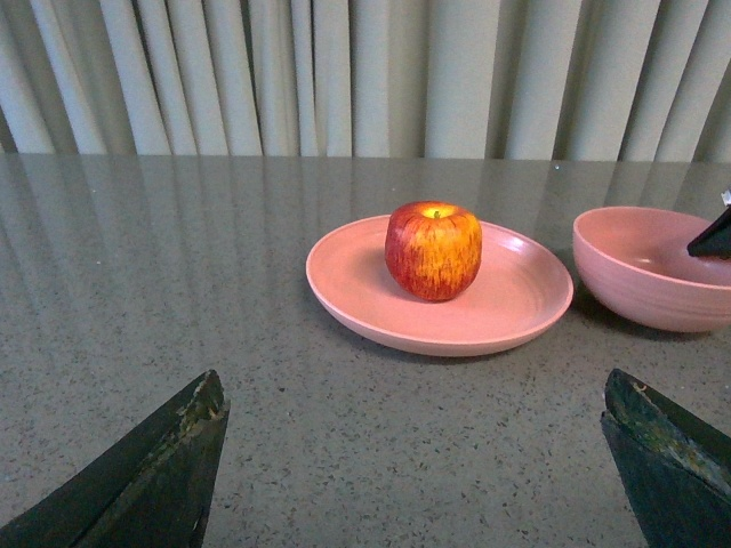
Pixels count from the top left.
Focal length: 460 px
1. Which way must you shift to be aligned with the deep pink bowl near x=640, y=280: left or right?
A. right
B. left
A. right
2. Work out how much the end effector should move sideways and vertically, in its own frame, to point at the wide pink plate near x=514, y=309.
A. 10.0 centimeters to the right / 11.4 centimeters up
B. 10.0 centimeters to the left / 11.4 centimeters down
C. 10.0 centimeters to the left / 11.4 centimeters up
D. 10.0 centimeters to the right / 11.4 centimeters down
D. 10.0 centimeters to the right / 11.4 centimeters down
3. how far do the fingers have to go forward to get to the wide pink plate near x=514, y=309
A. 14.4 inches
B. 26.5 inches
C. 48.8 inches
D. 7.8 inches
D. 7.8 inches
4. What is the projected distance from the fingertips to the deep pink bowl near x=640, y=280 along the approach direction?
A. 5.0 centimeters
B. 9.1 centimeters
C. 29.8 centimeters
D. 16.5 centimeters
D. 16.5 centimeters
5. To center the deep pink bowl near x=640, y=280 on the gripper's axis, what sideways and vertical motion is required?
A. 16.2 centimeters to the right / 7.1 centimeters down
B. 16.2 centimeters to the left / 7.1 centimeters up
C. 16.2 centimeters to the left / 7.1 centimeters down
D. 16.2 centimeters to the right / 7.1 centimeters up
A. 16.2 centimeters to the right / 7.1 centimeters down
